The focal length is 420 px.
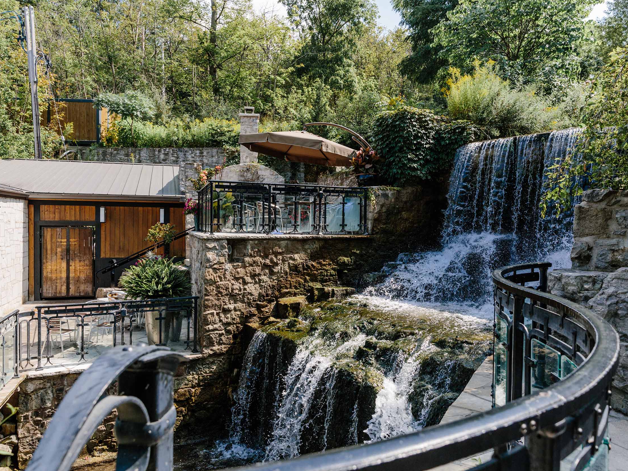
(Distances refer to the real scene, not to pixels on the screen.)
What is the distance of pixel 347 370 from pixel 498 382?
8.73 feet

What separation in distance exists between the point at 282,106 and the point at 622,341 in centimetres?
2211

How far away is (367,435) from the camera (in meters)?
5.17

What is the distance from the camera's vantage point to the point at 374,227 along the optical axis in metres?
9.78

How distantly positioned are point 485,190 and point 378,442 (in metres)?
10.1

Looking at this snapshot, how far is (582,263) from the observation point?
14.6 ft

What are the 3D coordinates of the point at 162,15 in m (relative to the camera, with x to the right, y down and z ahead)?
(-9.43, -13.62, 25.65)

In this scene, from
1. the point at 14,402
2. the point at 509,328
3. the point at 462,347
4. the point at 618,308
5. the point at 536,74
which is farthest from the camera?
the point at 536,74

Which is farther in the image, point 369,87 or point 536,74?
point 369,87

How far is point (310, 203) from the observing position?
9328mm

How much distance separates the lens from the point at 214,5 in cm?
2546

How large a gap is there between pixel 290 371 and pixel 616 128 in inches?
205

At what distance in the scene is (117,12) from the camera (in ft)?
84.8

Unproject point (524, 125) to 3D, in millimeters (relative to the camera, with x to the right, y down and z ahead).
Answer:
(5703, -2984, 11559)

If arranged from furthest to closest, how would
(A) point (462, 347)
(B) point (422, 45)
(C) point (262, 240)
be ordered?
(B) point (422, 45)
(C) point (262, 240)
(A) point (462, 347)

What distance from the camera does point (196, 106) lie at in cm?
2551

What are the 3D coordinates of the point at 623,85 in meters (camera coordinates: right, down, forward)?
(3.02, -1.47, 4.21)

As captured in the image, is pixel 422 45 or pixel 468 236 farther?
pixel 422 45

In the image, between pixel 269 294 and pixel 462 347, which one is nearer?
pixel 462 347

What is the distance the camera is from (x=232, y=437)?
775 cm

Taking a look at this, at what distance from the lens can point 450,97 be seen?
12370mm

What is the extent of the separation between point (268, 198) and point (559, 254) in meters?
5.65

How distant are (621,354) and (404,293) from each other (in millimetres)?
5290
